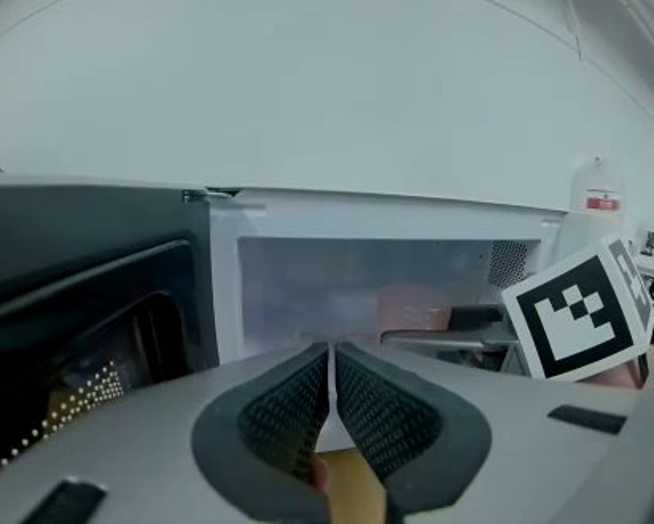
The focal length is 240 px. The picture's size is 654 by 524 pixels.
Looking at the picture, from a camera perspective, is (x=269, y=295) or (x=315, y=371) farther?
(x=269, y=295)

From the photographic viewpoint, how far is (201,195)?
0.109m

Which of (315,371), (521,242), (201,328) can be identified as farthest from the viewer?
(521,242)

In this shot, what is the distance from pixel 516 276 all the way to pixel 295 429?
10.16 inches

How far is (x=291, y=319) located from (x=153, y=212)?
0.346 meters

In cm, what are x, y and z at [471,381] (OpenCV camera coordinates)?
(4.8, 4.1, 7.1)

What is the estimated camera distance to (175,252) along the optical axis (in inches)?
3.55

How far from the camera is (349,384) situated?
0.102 meters

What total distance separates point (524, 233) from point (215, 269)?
0.250 metres

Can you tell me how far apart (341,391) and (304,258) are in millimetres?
328

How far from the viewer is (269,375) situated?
3.27 inches

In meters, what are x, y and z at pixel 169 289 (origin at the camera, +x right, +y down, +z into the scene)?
(-0.064, 0.012, 0.088)

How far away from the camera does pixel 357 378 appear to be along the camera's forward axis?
0.094 m

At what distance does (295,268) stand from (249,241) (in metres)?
0.275

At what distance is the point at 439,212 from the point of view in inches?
6.10

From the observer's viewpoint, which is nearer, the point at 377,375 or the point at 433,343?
the point at 377,375

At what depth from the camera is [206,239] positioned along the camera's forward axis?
0.119 m

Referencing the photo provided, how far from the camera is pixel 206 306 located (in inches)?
5.03

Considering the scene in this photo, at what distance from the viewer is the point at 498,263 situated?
248 mm

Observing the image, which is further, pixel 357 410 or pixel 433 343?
pixel 433 343

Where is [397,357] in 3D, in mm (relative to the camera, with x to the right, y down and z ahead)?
(28, 39, 94)

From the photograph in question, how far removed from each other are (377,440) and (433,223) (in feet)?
0.432

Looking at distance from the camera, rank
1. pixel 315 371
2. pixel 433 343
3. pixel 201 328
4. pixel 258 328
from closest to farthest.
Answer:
pixel 315 371 < pixel 201 328 < pixel 433 343 < pixel 258 328
